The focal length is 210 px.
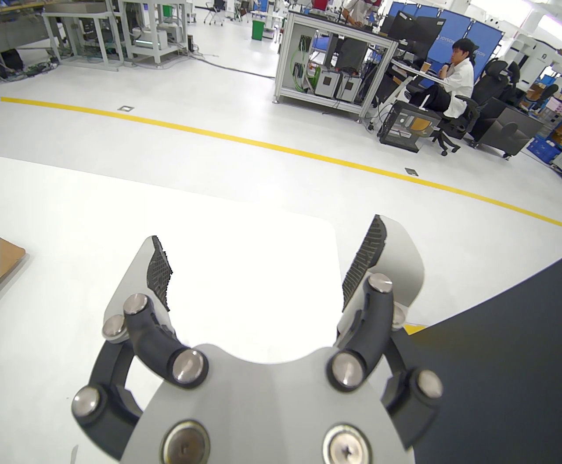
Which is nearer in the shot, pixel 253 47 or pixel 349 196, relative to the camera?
pixel 349 196

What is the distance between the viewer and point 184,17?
325.4 centimetres

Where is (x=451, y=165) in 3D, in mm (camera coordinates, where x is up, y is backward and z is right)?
(744, -2349, 2180)

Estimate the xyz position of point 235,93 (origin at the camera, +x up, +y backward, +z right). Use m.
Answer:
(1.760, -2.694, -0.442)

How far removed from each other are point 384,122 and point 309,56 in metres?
1.155

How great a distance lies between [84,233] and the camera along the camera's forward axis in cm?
35.0

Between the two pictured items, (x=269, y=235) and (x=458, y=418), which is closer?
(x=269, y=235)

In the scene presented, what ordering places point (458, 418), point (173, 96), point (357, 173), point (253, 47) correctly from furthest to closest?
point (253, 47)
point (173, 96)
point (357, 173)
point (458, 418)

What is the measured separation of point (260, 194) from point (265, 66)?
3.658 meters

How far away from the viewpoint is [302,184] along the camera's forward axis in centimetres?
163.5

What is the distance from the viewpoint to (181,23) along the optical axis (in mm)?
3310

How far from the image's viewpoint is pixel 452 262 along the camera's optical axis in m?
1.353

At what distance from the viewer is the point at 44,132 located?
1634mm

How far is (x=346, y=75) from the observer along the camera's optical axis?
7.680ft

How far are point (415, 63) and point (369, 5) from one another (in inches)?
35.75

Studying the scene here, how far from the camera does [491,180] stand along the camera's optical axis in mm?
2321

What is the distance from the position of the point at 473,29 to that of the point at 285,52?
608.7cm
